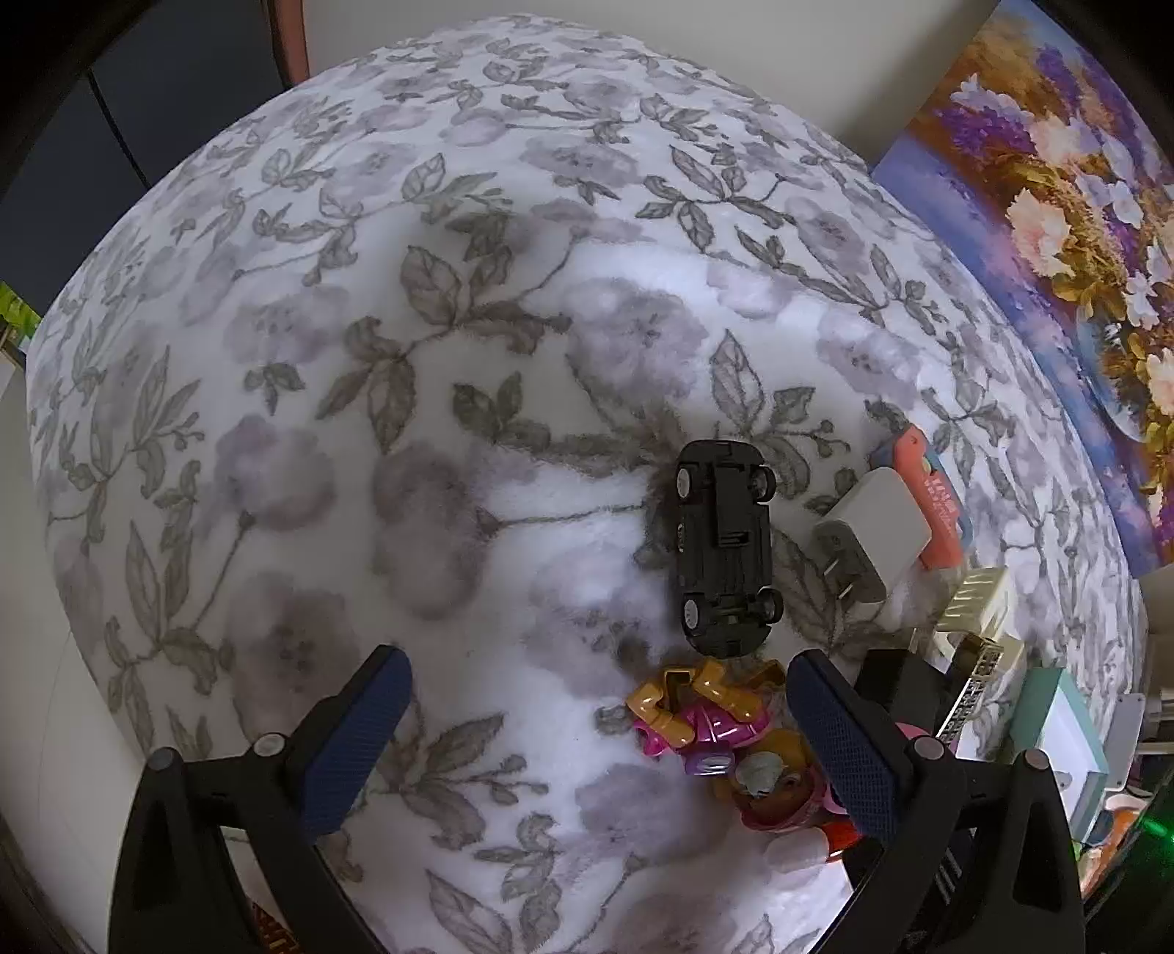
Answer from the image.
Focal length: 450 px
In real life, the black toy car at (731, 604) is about 7.4 centimeters long.
